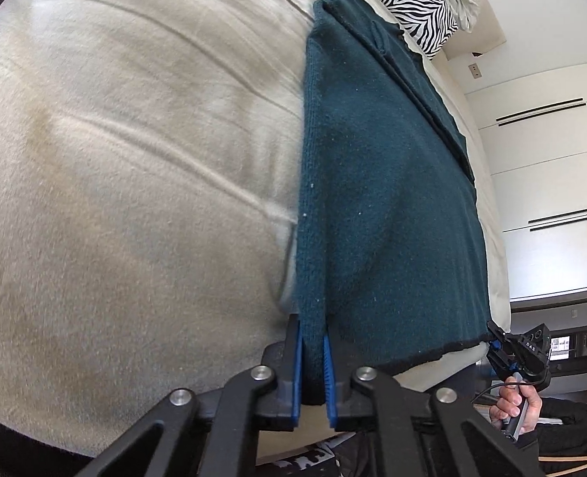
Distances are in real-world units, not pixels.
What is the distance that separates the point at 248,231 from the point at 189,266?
0.027 meters

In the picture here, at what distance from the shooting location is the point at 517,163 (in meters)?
1.462

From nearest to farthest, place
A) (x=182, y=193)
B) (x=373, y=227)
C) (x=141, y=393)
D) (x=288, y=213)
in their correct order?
(x=141, y=393) → (x=182, y=193) → (x=288, y=213) → (x=373, y=227)

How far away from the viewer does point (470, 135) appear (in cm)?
68.8

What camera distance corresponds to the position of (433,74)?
1.888ft

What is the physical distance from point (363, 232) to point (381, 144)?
8.2 centimetres

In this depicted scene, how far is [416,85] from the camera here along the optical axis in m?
0.303

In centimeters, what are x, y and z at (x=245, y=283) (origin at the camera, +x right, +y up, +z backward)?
(-1.8, -1.6, -9.3)

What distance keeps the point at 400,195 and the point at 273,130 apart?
11.2 centimetres

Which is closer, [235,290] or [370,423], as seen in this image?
[370,423]

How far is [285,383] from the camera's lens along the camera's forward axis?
73 mm

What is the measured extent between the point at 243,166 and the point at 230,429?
0.297ft

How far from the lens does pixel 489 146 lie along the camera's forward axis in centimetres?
170.1

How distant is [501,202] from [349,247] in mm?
2118

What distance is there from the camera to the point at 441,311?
196 mm

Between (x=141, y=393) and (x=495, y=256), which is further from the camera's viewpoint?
(x=495, y=256)

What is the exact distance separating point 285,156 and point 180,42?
7.6 centimetres

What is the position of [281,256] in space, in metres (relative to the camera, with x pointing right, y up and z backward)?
(-0.005, -0.007, -0.108)

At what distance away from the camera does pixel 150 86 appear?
2.99 inches

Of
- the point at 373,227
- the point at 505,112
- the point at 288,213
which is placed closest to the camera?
the point at 288,213

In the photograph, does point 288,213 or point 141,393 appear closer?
point 141,393

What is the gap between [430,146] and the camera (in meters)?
0.281

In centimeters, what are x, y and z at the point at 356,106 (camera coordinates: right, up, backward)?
(4.6, 10.0, -17.6)
